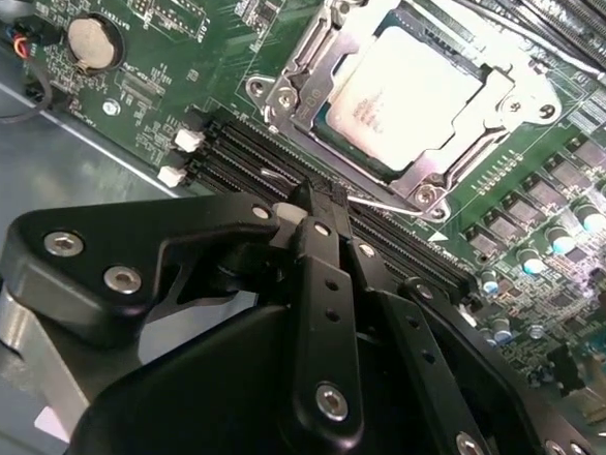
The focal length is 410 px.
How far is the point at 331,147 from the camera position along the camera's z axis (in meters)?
0.17

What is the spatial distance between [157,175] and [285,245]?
0.356ft

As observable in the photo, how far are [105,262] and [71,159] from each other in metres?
0.13

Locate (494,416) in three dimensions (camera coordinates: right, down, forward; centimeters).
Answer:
(4.3, 4.2, 9.2)

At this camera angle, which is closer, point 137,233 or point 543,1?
point 137,233

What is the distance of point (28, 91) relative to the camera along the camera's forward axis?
6.78 inches

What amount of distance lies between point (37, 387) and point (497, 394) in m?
0.09

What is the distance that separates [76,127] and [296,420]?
180 millimetres

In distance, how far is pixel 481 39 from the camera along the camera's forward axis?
0.14 metres

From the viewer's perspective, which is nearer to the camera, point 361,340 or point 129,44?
point 361,340

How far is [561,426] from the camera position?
87 mm

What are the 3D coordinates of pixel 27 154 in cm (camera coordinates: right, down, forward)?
(-11.8, -3.1, 17.0)

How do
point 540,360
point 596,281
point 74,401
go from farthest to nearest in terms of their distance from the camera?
point 540,360
point 596,281
point 74,401

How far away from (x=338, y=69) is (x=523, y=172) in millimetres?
84

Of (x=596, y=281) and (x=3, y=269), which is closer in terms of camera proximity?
(x=3, y=269)

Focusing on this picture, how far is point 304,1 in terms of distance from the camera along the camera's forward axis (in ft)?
0.48

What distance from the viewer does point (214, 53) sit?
0.16 metres

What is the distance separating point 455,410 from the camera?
73mm

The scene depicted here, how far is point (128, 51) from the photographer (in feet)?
0.55

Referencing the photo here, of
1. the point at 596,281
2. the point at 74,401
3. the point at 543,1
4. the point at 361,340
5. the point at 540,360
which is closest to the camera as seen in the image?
the point at 74,401

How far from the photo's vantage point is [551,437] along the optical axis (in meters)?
0.08

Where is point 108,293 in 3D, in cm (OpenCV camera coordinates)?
(-3.1, 1.1, 6.5)

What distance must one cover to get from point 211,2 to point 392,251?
13.0cm
